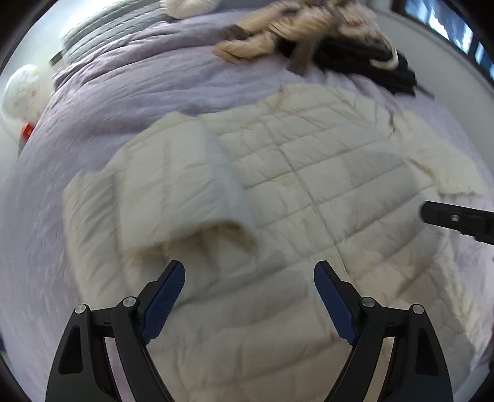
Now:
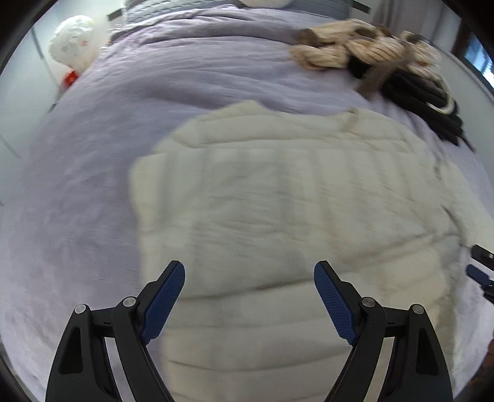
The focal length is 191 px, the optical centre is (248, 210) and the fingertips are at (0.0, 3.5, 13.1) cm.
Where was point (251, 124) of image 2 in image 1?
[172, 135]
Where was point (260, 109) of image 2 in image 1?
[180, 118]
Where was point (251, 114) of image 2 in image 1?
[170, 126]
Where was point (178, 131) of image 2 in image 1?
[110, 163]
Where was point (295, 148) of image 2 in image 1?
[220, 145]
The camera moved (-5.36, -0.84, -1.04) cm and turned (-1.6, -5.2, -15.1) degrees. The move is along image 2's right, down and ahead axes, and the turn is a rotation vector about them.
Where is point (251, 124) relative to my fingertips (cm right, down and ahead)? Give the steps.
Same point in image 1: (172, 135)
Lens distortion: too large to triangulate
Estimated depth ≈ 23.4 cm
Right of the camera ≈ 0.4 cm
Down from the camera ≈ -11.4 cm
From the fingertips = (right, down, depth) − fingertips = (0.4, -11.4, 23.4) − (0.0, 3.5, 13.1) = (0.4, -14.9, 10.3) cm
Between the fingers? no
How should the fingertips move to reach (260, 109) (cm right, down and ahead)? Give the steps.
Same point in image 1: (180, 118)
Lens distortion: too large to triangulate
Estimated depth ≈ 24.4 cm
Right of the camera ≈ 1.6 cm
Down from the camera ≈ -14.4 cm
From the fingertips = (right, down, depth) − fingertips = (1.6, -14.4, 24.4) − (0.0, 3.5, 13.1) = (1.6, -17.9, 11.3) cm
Between the fingers? no
